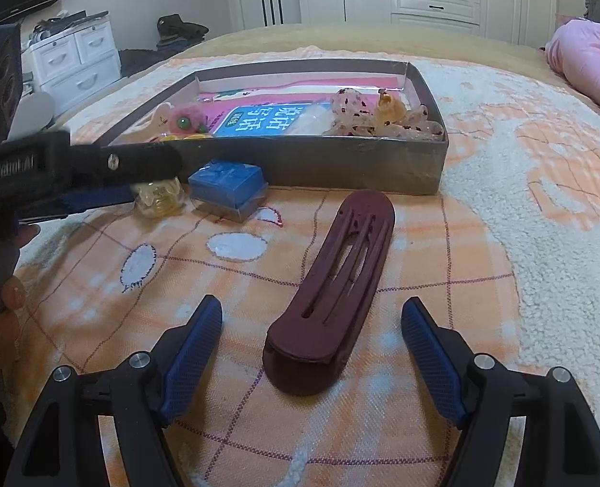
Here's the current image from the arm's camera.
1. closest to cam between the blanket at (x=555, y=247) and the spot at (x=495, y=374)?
the spot at (x=495, y=374)
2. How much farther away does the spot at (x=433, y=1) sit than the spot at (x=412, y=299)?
roughly 1.52 meters
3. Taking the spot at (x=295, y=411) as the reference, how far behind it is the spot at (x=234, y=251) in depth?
roughly 0.06 meters
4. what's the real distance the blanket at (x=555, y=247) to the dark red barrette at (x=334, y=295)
roughly 0.14 meters
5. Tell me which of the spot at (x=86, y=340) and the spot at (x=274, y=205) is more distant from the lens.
the spot at (x=274, y=205)
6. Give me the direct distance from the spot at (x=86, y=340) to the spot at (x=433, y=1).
roughly 2.80 meters
